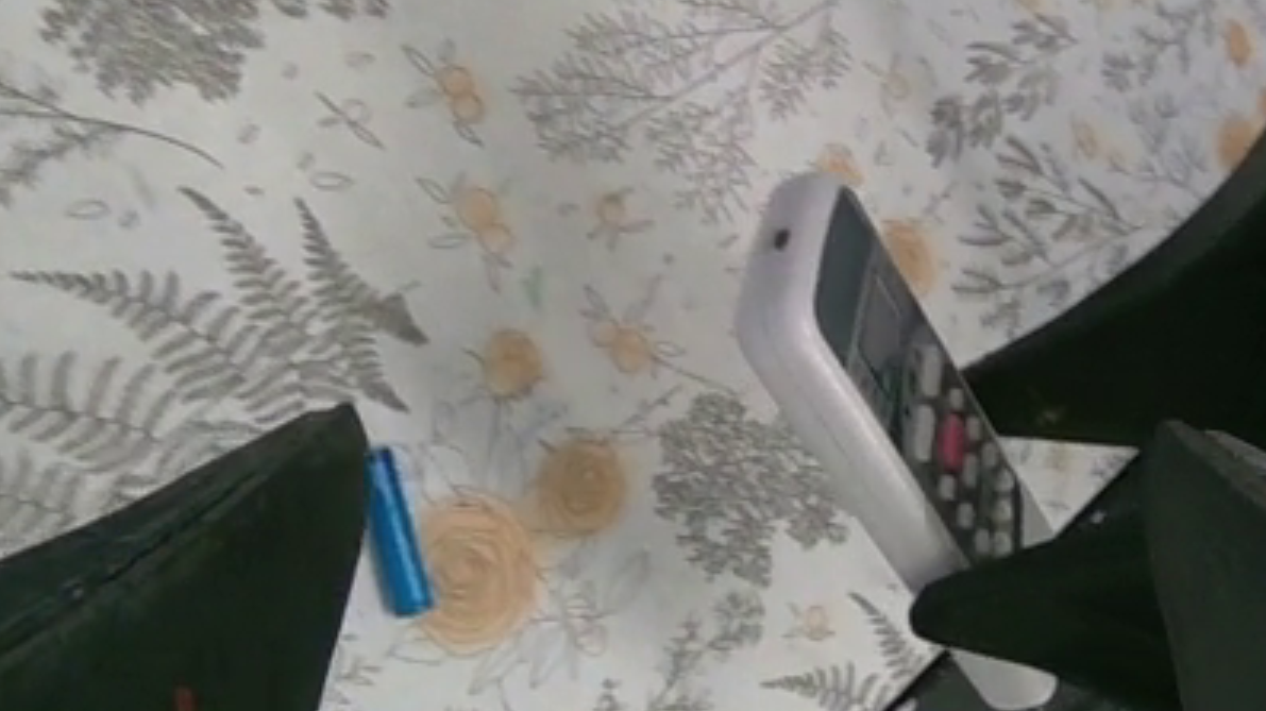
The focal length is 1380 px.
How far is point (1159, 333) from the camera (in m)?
0.31
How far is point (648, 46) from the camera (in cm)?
42.7
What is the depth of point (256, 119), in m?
0.35
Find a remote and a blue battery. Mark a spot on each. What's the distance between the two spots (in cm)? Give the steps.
Remote: pixel (853, 361), depth ≈ 26.7 cm
Blue battery: pixel (409, 591), depth ≈ 34.2 cm
Offset across the image ≈ 12.3 cm
Depth offset = 34.2 - 26.7 = 7.5 cm
Distance = √(offset across the image² + depth offset²) = √(12.3² + 7.5²) = 14.4 cm
